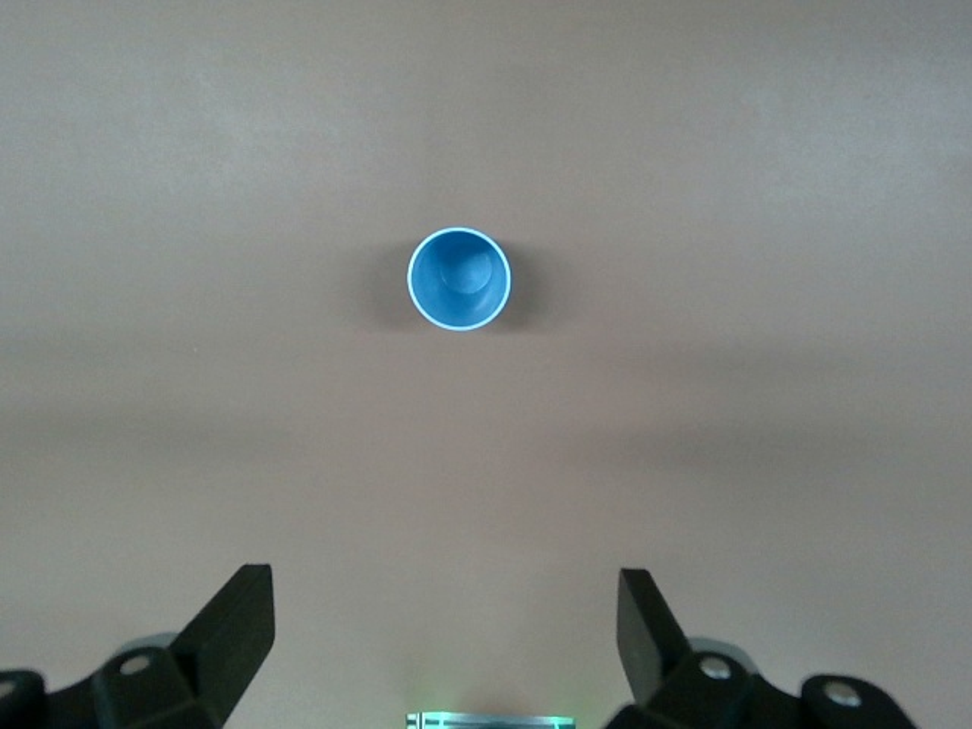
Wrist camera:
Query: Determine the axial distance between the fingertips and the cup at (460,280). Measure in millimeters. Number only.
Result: 397
